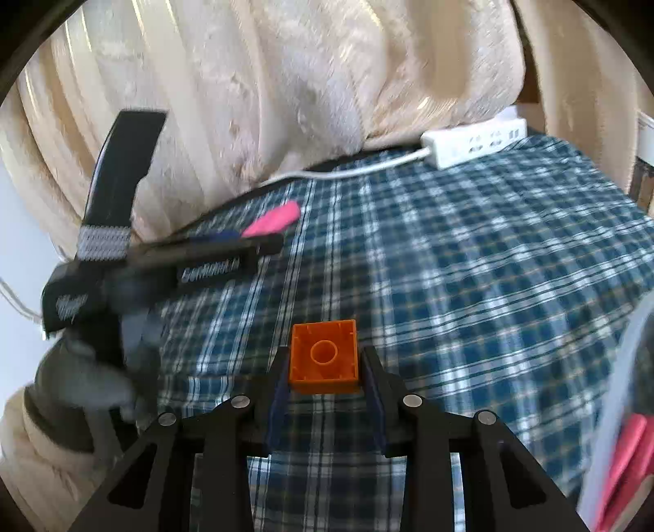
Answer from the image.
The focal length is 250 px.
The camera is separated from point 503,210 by 18 centimetres.
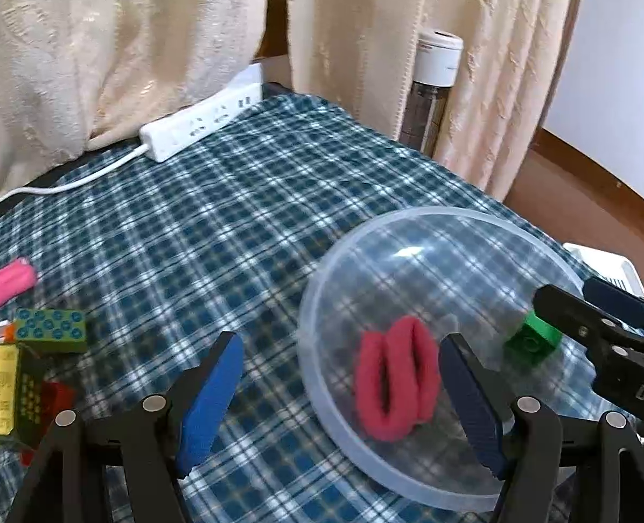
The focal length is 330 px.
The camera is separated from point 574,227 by 148 centimetres.
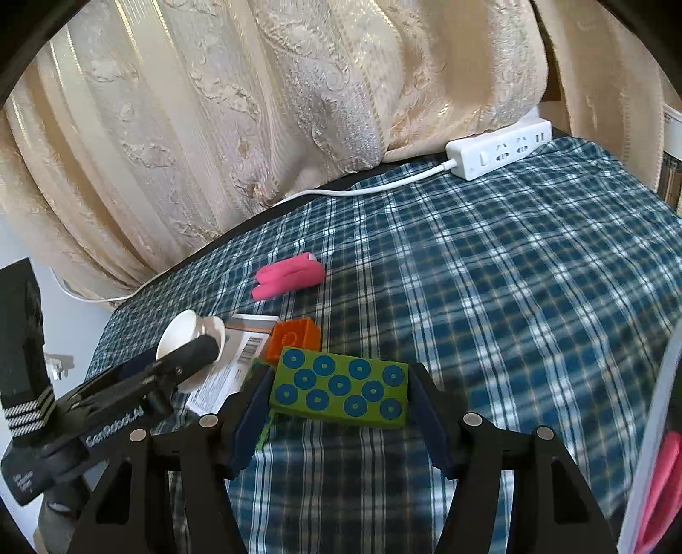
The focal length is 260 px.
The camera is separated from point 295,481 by 13 centimetres.
